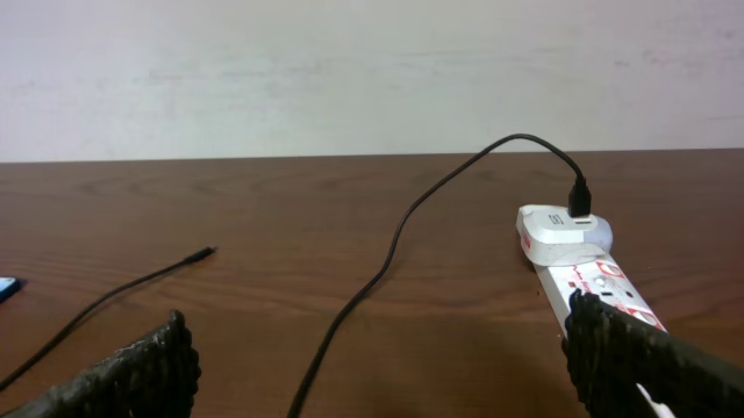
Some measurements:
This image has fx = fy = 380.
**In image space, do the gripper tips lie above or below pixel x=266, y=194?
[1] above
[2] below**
2

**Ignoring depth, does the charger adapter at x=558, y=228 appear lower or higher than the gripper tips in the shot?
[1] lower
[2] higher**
2

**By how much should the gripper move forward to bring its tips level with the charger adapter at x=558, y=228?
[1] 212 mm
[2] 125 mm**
1

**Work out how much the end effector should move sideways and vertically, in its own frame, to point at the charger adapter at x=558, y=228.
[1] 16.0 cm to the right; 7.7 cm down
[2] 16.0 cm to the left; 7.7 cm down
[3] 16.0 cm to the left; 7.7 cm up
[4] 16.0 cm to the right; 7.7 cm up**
1

